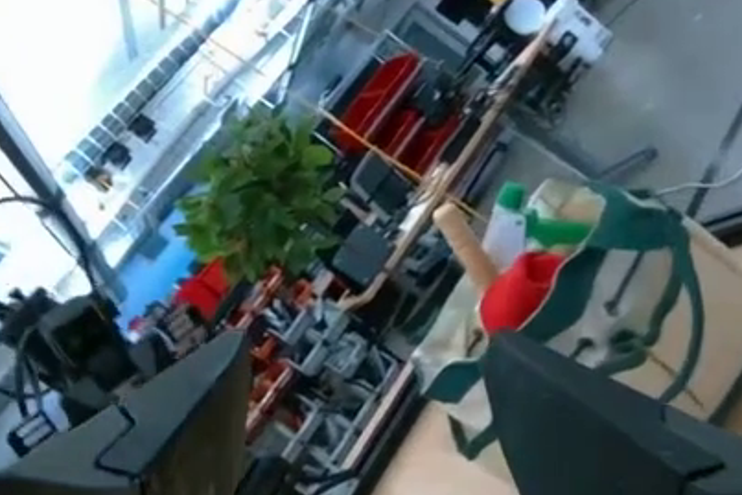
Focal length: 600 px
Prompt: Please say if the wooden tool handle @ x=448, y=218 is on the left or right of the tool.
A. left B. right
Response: B

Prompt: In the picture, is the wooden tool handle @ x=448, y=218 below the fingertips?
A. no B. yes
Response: A

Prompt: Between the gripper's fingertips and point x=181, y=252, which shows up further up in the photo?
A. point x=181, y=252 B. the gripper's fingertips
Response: A

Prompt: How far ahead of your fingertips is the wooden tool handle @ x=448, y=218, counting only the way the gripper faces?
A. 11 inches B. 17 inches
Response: A

